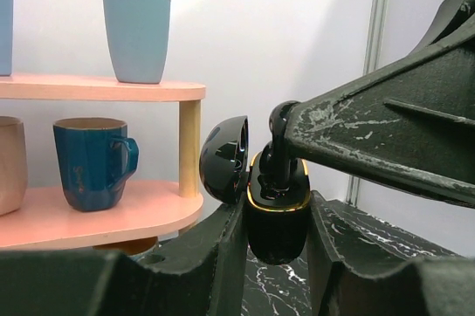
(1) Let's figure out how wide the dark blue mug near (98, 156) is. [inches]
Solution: 3.8 inches.
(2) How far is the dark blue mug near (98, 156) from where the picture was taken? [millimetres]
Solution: 408 millimetres.
